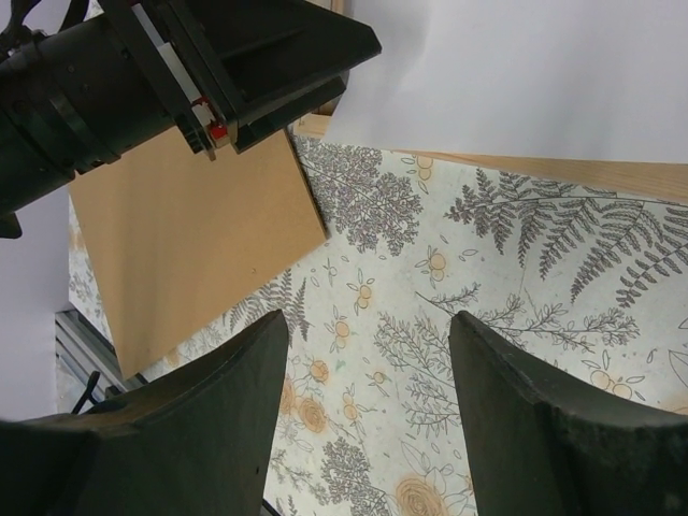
Prompt: What's the range from the camera to the surface at (601,274)?
Response: Roughly 21.2 centimetres

Prompt: Who's closer to the camera, the surface at (45,180) or the surface at (461,324)?
Response: The surface at (461,324)

Prompt: At what distance from the camera does the surface at (277,441) appear?
Response: Roughly 39.7 centimetres

Prompt: Taking depth into account, what's the distance between the surface at (424,91) and the surface at (45,180)?
Response: Roughly 19.7 centimetres

Prompt: What's the camera depth reading for the surface at (63,86)?
Response: Roughly 20.1 centimetres

